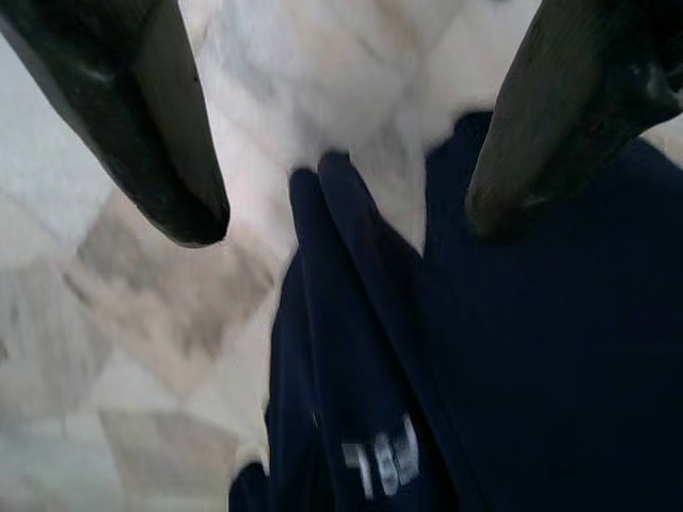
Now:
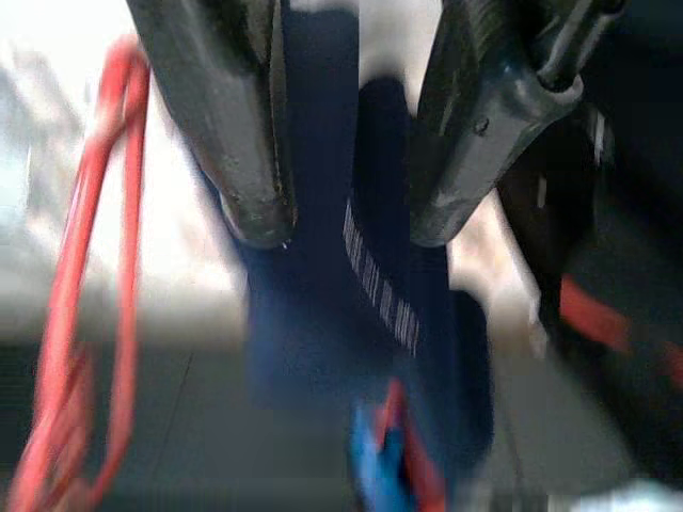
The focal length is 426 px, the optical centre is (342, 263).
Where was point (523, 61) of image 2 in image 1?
on the gripper
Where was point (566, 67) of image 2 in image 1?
on the gripper
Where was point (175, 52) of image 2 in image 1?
on the gripper
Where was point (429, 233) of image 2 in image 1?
on the gripper
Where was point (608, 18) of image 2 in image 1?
on the gripper
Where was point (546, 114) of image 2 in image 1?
on the gripper
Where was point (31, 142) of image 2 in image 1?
out of view
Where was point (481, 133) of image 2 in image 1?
on the gripper
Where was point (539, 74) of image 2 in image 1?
on the gripper
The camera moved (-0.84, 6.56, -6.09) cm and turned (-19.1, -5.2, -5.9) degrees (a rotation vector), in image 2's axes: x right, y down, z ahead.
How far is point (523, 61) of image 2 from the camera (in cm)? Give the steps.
Same point in image 1: it moves with the camera, so can't triangulate
Depth by eye ≈ 5.6 cm
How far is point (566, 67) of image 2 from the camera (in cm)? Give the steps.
Same point in image 1: it moves with the camera, so can't triangulate
Depth by eye ≈ 5.6 cm
